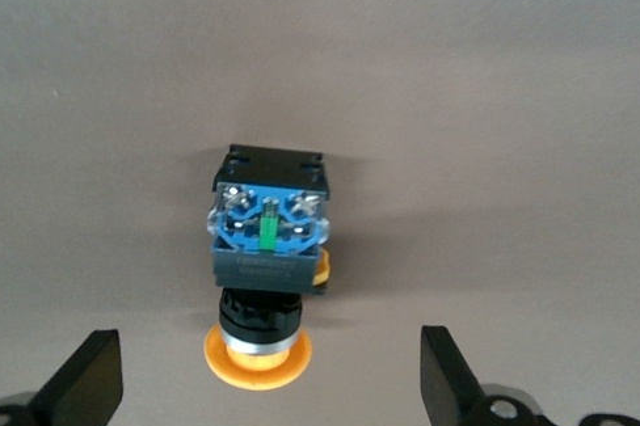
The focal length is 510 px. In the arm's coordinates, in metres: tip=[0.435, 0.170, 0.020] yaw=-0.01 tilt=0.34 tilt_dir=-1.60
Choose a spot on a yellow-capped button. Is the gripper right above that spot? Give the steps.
Yellow-capped button: at (260, 358)
Spot straight below the gripper: (274, 326)
Error right in the image ≈ -0.006 m
Error up in the image ≈ -0.014 m
Image right, in the arm's axes = (cos(yaw), sin(yaw)) = (cos(-0.01), sin(-0.01)) = (1.000, -0.010)
Image up, in the arm's axes = (-sin(yaw), cos(yaw)) = (0.010, 1.000)
Move = error right × image right + error up × image up = -0.006 × (1.000, -0.010) + (-0.014) × (0.010, 1.000) = (-0.006, -0.014) m
Goal = tip + move = (0.435, 0.170) + (-0.006, -0.014) = (0.429, 0.156) m
Length of the move = √((-0.006)² + (-0.014)²) = 0.015 m
Lined up (within 0.02 m)? 0.015 < 0.02, so yes
